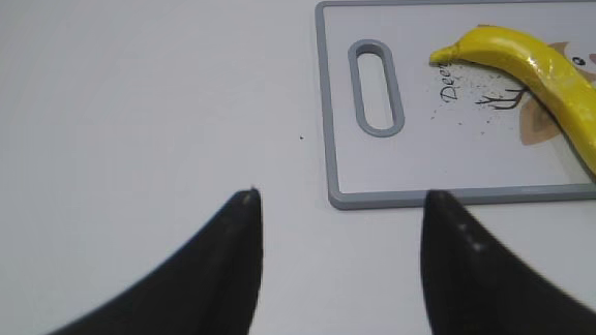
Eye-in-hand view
Q1. Give the horizontal offset in the image from the fingertips to the board seen at (415,191). (Unit: cm)
A1. 5.7 right

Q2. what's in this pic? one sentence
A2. A yellow banana lies on a grey-rimmed board with a handle slot, on a white surface, with two dark blurry gripper fingers at the bottom.

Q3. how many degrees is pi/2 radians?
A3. 90 degrees

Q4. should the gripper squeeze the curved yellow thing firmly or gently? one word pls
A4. Gently

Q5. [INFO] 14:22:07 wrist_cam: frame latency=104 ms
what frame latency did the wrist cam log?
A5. The logged frame latency was 104 ms.

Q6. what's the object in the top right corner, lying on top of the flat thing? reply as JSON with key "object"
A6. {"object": "banana"}

